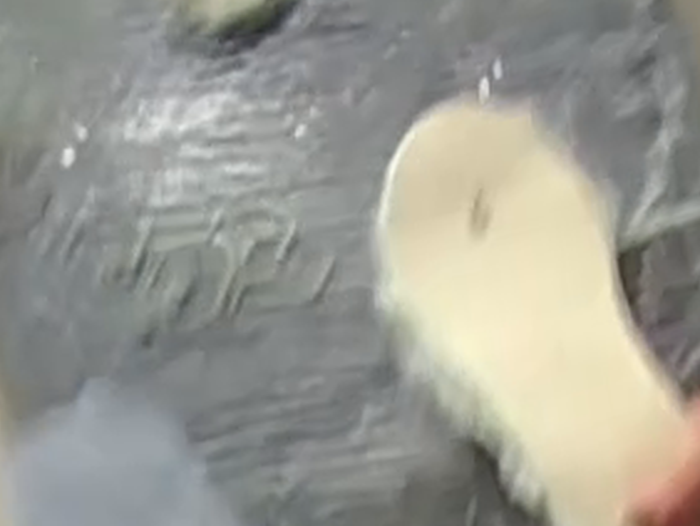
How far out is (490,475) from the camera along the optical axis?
59.7 centimetres

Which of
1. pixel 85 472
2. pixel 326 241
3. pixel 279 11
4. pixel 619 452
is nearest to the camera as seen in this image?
pixel 619 452

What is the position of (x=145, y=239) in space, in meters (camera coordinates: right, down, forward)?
(-0.095, -0.011, 0.698)

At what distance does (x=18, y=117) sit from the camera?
2.489 feet

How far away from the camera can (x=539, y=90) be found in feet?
2.338

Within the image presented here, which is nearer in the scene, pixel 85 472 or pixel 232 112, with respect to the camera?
pixel 85 472

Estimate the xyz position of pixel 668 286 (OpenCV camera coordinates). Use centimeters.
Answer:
(14.3, 1.0, 65.4)

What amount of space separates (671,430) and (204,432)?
20.0 centimetres

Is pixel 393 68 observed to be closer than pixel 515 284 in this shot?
No

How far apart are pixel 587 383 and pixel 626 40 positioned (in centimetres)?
21.1

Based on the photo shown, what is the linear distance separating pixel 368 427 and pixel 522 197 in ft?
0.430

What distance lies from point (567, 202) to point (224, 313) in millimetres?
164

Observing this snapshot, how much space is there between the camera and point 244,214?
0.703 m

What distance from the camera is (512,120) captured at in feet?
2.312

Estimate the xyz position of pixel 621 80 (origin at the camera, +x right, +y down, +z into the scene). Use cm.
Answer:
(13.3, -8.9, 71.9)

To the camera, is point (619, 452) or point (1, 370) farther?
point (1, 370)

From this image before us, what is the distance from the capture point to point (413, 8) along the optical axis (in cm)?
76.7

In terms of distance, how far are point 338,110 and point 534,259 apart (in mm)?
146

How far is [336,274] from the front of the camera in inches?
26.51

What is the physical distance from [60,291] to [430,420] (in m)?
0.184

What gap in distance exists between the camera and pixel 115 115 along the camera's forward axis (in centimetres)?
75.0

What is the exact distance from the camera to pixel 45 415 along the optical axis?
646mm

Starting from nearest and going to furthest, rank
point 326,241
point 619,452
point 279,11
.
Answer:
point 619,452
point 326,241
point 279,11
